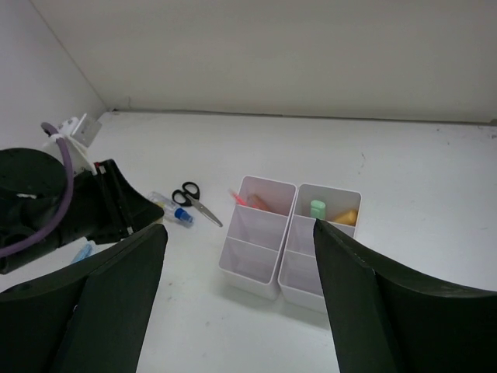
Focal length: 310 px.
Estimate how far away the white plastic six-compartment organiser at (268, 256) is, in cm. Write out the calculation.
Real size ~ 19.4 cm
Edges: (272, 299), (305, 184)
Size in pixels = sqrt((305 - 272)**2 + (299 - 184)**2) = 120 px
Distance = focal length * real size / size in pixels = 310 * 19.4 / 120 = 50.1 cm
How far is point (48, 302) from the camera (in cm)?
6.4
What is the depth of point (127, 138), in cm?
89.8
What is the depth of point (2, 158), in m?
0.250
